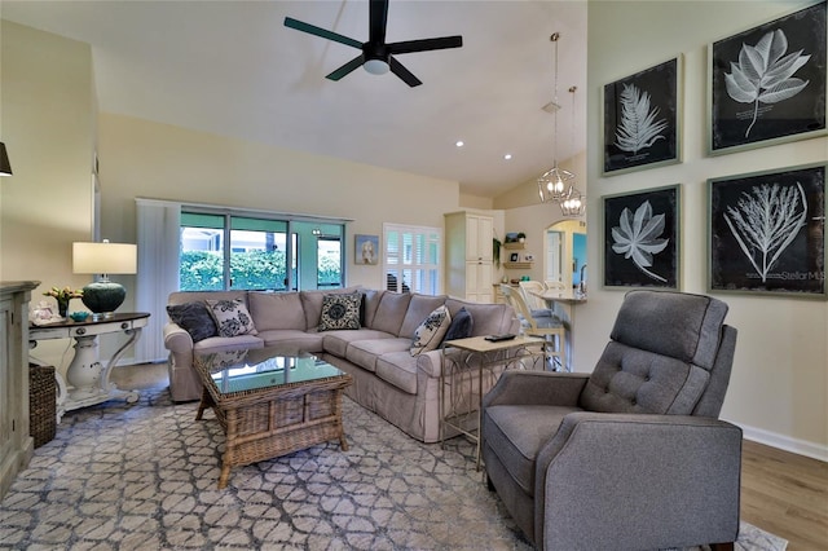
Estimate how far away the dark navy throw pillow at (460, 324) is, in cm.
278.9
